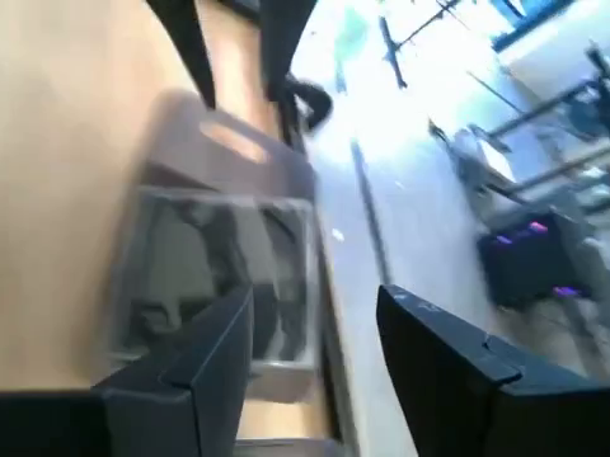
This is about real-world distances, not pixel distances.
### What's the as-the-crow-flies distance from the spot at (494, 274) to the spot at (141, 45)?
around 243.4cm

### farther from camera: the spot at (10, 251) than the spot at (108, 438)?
yep

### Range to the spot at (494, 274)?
around 243.0cm

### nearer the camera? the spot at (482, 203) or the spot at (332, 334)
the spot at (332, 334)

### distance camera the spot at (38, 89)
around 29.6cm

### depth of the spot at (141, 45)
around 38.1cm

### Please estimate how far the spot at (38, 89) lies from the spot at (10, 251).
around 13.1cm

